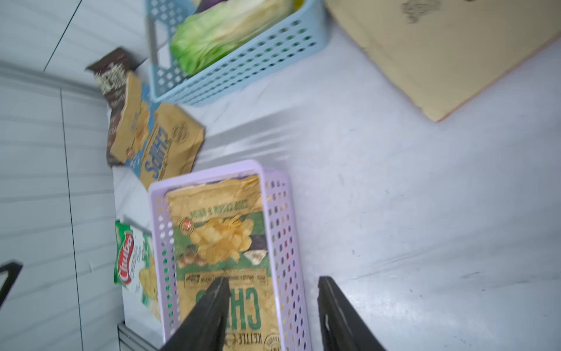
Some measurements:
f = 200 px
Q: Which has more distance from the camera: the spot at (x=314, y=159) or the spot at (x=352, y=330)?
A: spot at (x=314, y=159)
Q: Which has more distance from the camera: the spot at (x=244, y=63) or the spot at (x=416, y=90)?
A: spot at (x=244, y=63)
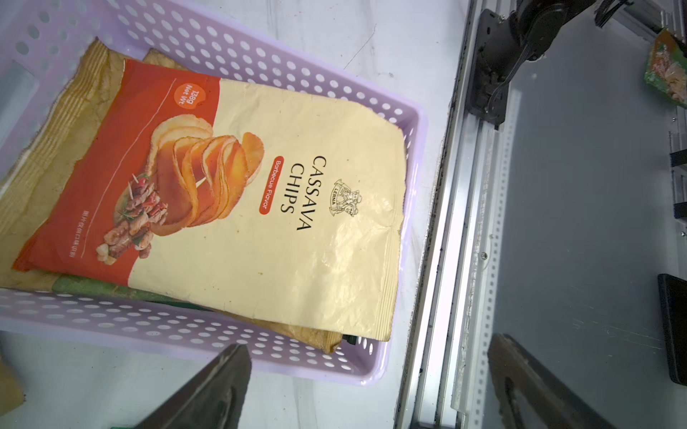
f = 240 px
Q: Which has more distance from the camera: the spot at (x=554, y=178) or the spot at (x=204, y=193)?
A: spot at (x=554, y=178)
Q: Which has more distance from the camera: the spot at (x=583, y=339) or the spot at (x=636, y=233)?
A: spot at (x=636, y=233)
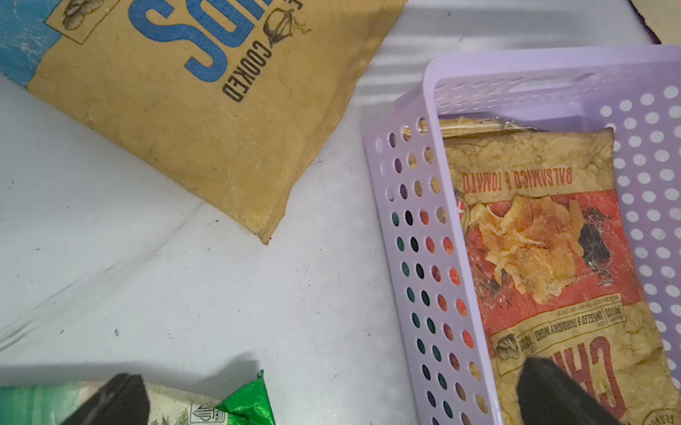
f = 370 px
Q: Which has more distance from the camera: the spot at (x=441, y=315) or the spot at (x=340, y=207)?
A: spot at (x=340, y=207)
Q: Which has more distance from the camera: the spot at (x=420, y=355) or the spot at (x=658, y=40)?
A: spot at (x=658, y=40)
